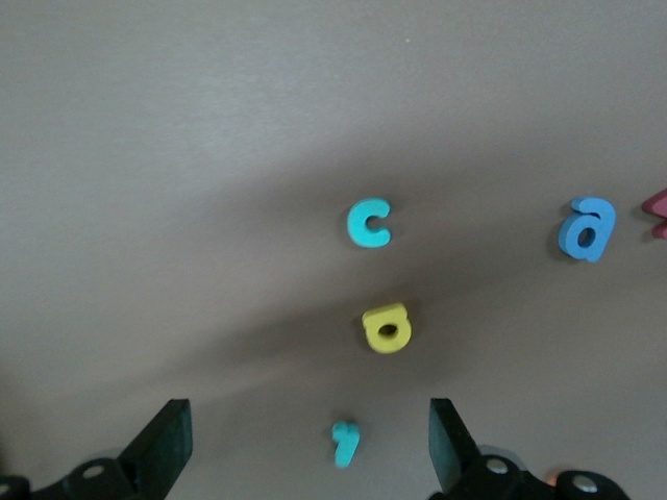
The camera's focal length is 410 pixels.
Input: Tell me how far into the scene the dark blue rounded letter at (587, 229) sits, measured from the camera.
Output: Around 21.7 centimeters
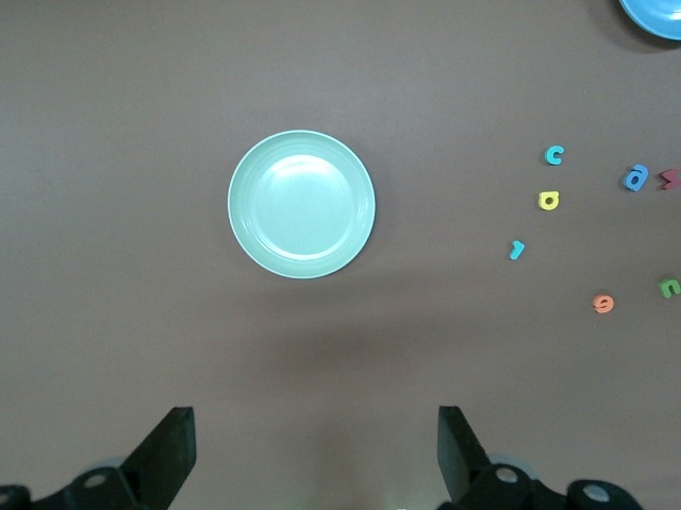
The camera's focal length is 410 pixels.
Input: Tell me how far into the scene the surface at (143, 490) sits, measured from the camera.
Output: Around 11.4 centimeters
